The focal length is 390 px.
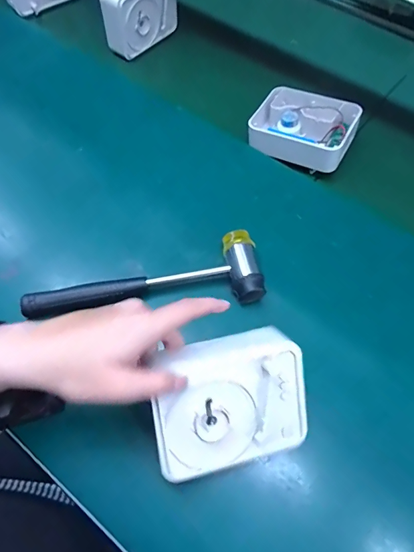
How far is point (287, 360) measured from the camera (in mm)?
312

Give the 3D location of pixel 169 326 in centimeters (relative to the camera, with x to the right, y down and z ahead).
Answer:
(-2.7, 3.7, 27.9)

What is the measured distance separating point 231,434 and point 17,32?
688 mm

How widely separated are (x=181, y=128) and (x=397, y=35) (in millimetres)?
465

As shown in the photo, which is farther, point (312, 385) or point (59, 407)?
point (312, 385)

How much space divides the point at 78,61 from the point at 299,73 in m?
0.352

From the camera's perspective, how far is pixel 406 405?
1.454 ft

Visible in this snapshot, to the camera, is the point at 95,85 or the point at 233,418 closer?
the point at 233,418

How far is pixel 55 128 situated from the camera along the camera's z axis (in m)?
0.560

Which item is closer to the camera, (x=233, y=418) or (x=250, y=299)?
(x=233, y=418)

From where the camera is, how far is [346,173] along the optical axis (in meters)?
0.530

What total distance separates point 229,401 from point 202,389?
2.7 centimetres

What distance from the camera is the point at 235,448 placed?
0.313m

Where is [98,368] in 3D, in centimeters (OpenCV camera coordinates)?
(-7.3, 6.3, 26.0)

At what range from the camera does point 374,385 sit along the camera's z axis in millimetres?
474

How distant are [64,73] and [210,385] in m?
0.543

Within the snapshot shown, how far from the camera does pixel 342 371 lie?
498mm

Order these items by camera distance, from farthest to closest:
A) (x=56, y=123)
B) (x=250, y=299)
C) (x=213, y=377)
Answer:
(x=56, y=123), (x=250, y=299), (x=213, y=377)

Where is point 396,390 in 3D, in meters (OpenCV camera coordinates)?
(0.226, 0.137, 0.459)

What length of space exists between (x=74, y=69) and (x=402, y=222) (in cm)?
53.5

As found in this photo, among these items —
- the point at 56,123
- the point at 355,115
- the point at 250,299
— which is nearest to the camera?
the point at 250,299

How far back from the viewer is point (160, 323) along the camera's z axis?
0.276 meters

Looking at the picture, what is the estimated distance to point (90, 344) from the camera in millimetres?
266
